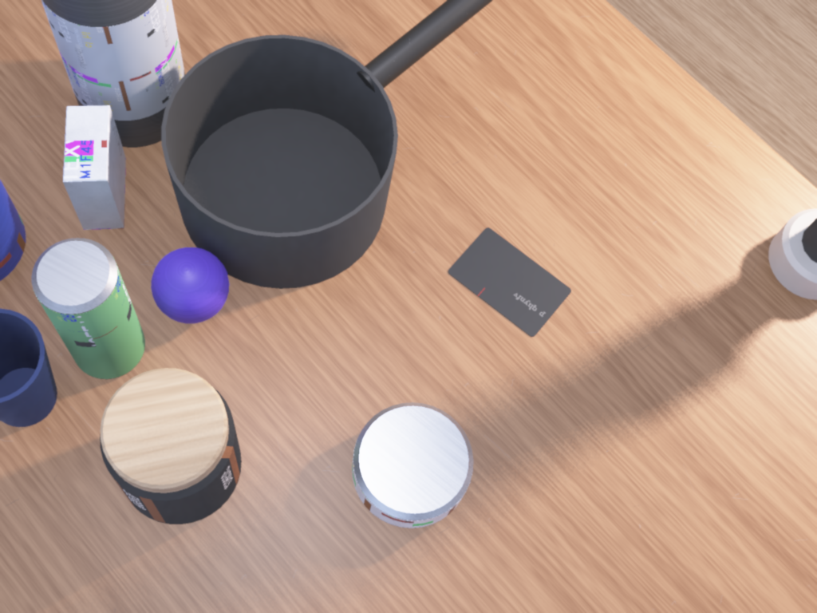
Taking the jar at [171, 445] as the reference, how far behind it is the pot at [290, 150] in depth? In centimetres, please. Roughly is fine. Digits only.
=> 20
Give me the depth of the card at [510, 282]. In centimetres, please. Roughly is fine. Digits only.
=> 84
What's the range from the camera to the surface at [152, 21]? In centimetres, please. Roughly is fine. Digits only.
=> 74
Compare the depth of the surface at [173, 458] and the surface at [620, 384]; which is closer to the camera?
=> surface at [173, 458]
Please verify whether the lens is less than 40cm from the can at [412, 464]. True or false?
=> false
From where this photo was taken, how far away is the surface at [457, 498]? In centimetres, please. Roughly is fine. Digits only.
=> 74
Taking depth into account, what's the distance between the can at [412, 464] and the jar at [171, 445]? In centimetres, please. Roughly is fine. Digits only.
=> 17
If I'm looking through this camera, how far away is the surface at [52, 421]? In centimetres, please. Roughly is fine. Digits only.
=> 77
